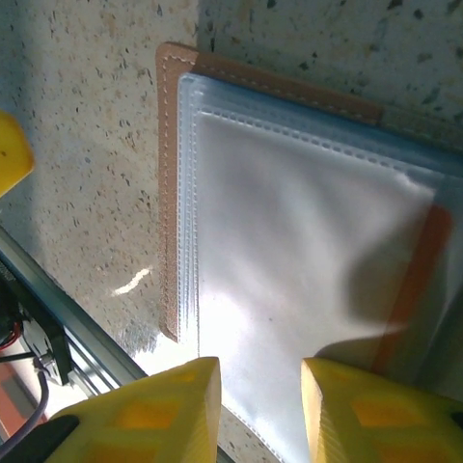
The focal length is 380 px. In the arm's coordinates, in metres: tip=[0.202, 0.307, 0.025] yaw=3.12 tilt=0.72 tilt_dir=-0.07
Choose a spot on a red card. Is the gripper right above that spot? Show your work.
Red card: pixel (417, 280)
Where the gripper would land: (282, 358)
Error right in the picture ≈ 0.029 m
Error up in the picture ≈ 0.036 m
Picture right, in the arm's axes = (cos(yaw), sin(yaw)) = (cos(3.12), sin(3.12)) = (-1.000, 0.022)
Picture up, in the arm's axes = (-sin(yaw), cos(yaw)) = (-0.022, -1.000)
Move = error right × picture right + error up × picture up = 0.029 × (-1.000, 0.022) + 0.036 × (-0.022, -1.000) = (-0.030, -0.035) m
New position = tip + move = (0.202, 0.307) + (-0.030, -0.035) = (0.172, 0.272) m
Length of the move = √((-0.030)² + (-0.035)²) = 0.046 m
Lined up (within 0.02 m)? 0.046 ≥ 0.02, so no
